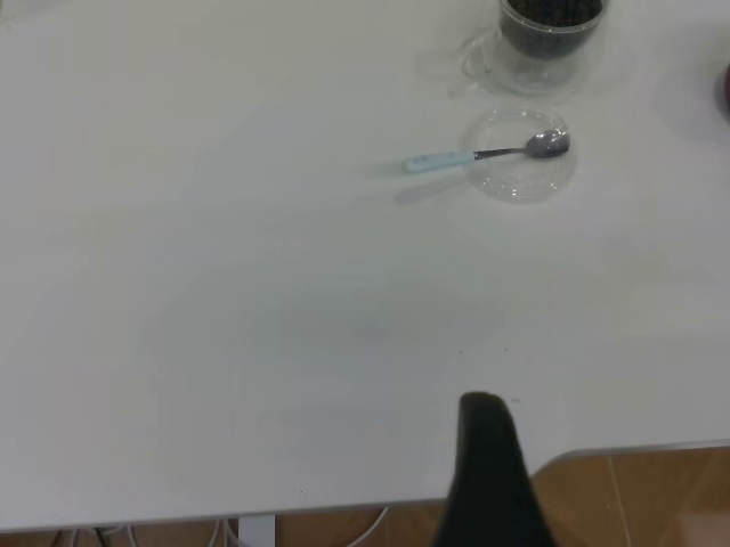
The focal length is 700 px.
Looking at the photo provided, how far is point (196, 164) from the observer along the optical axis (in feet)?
1.816

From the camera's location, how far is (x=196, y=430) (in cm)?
46.2

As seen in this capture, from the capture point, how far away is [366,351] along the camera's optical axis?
0.484 m

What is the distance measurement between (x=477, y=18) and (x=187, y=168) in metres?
0.284

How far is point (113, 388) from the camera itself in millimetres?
475

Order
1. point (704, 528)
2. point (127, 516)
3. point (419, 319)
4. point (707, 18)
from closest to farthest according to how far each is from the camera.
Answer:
point (127, 516) < point (419, 319) < point (707, 18) < point (704, 528)

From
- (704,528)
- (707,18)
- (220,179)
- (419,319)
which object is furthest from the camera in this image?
(704,528)

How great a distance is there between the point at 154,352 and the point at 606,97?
0.408m

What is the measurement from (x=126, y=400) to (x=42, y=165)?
0.212 metres

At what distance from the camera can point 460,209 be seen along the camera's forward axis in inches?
21.02

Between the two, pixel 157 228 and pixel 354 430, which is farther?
pixel 157 228

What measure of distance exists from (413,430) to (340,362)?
6.8cm

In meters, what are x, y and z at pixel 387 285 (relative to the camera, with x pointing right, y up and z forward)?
(0.011, -0.003, 0.507)

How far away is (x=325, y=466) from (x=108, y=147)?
30.9cm

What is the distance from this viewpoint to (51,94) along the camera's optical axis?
0.585 metres

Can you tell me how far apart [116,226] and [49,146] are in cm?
9.8

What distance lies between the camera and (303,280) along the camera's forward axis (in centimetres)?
50.8

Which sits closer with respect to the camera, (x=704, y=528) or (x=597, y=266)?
(x=597, y=266)

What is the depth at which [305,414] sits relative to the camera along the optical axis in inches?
18.35

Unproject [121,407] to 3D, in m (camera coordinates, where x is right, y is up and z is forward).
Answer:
(-0.167, -0.084, 0.469)

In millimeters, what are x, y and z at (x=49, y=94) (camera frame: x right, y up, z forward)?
(-268, 156, 585)

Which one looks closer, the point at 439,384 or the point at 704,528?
the point at 439,384

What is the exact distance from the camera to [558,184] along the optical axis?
54.2 cm
